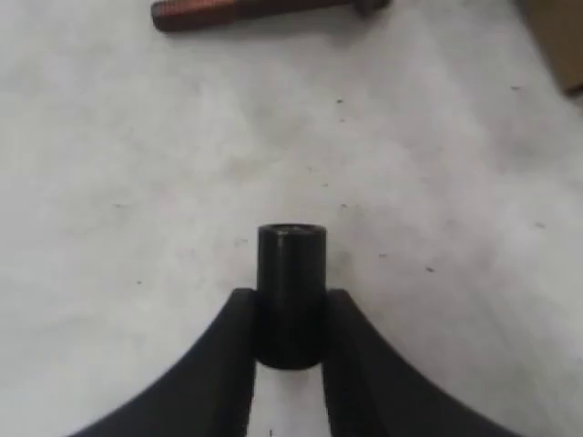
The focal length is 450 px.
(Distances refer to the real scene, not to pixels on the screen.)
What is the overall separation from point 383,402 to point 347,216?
0.082m

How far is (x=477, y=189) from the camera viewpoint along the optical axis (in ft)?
0.479

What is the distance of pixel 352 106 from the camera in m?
0.146

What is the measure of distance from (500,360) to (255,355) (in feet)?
0.281

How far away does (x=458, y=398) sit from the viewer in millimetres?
146

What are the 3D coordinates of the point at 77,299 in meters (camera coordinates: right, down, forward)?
(-0.071, 0.033, 0.148)

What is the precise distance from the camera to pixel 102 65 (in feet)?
0.484

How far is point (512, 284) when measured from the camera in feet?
0.479

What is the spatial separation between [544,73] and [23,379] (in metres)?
0.196

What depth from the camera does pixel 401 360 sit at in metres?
0.084

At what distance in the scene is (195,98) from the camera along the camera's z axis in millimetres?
147

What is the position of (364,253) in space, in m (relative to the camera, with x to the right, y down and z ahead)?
(0.024, 0.018, 0.147)

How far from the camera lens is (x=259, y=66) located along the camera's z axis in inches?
5.77

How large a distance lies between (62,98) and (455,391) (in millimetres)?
159

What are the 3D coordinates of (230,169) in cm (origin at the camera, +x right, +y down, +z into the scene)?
(-2.0, -1.0, 14.7)

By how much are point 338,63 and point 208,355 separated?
10.1cm

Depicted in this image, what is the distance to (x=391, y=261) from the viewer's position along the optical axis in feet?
0.481

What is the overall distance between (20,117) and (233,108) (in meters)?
0.070
